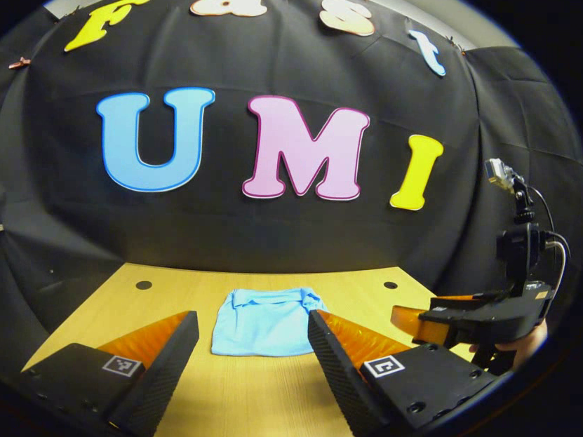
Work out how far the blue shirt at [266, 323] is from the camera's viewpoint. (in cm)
48.4
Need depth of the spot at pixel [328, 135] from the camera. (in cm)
57.0
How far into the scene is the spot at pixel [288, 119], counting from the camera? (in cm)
52.9
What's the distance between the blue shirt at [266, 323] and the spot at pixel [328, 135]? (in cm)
56.8
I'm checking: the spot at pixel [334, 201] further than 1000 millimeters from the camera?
No
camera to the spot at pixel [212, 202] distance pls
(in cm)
56.9
